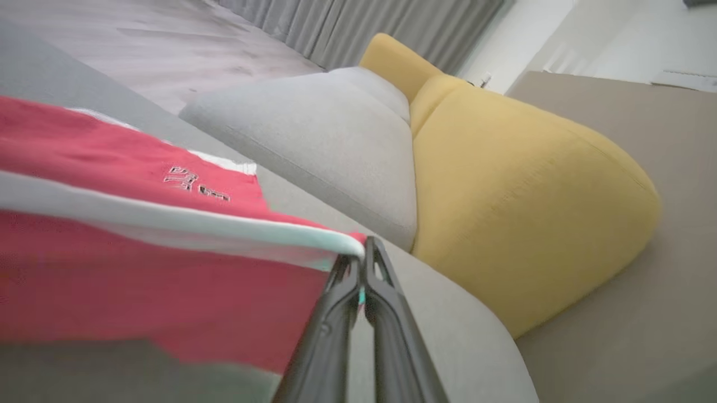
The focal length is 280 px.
Question: I want to know how far the plump yellow cushion at <526, 207> is from the grey fabric sofa at <313, 129>. Use a full sentence.
Answer: The distance from the plump yellow cushion at <526, 207> to the grey fabric sofa at <313, 129> is 477mm.

Question: I want to know how far point <291, 100> is from point <569, 33>. Use a full sentence.
Answer: The distance from point <291, 100> to point <569, 33> is 1538mm.

Question: I want to know how far point <196, 86> is from point <487, 51>. Use a full sentence.
Answer: The distance from point <196, 86> to point <487, 51> is 2384mm.

Question: I want to know how far point <460, 343> is from point <455, 195>. Use a full sentence.
Answer: The distance from point <460, 343> to point <455, 195> is 372mm.

Question: Would the plump yellow cushion at <526, 207> be farther from the viewpoint than the grey fabric sofa at <313, 129>?
Answer: no

